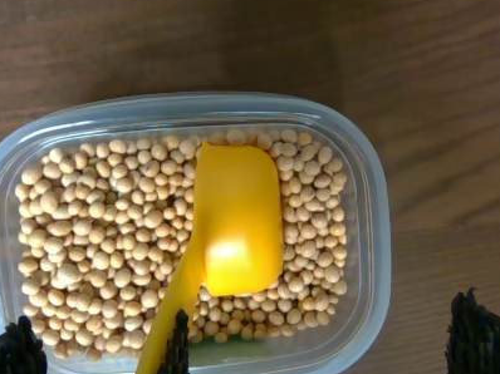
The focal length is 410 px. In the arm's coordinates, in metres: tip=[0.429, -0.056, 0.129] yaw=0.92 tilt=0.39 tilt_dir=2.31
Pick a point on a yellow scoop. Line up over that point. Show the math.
Yellow scoop: pixel (230, 261)
Spot straight below the gripper: (222, 287)
Error right in the picture ~ 0.002 m
Error up in the picture ~ 0.010 m
Picture right, in the arm's axes = (cos(yaw), sin(yaw)) = (cos(0.92), sin(0.92)) = (0.606, 0.796)
Picture up, in the arm's axes = (-sin(yaw), cos(yaw)) = (-0.796, 0.606)
Move = error right * picture right + error up * picture up = 0.002 * (0.606, 0.796) + 0.010 * (-0.796, 0.606) = (-0.007, 0.008) m
Goal = tip + move = (0.429, -0.056) + (-0.007, 0.008) = (0.422, -0.048) m
Length of the move = sqrt((-0.007)**2 + 0.008**2) = 0.011 m
Lined up before moving (within 0.02 m)? 0.011 < 0.02, so yes
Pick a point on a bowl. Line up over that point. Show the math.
Bowl: pixel (239, 369)
Spot straight below the gripper: (222, 287)
Error right in the picture ~ 0.006 m
Error up in the picture ~ -0.037 m
Picture right, in the arm's axes = (cos(yaw), sin(yaw)) = (cos(0.92), sin(0.92)) = (0.606, 0.796)
Picture up, in the arm's axes = (-sin(yaw), cos(yaw)) = (-0.796, 0.606)
Move = error right * picture right + error up * picture up = 0.006 * (0.606, 0.796) + (-0.037) * (-0.796, 0.606) = (0.033, -0.018) m
Goal = tip + move = (0.429, -0.056) + (0.033, -0.018) = (0.462, -0.074) m
Length of the move = sqrt(0.033**2 + (-0.018)**2) = 0.038 m
Lined up before moving (within 0.02 m)? 0.038 >= 0.02, so no
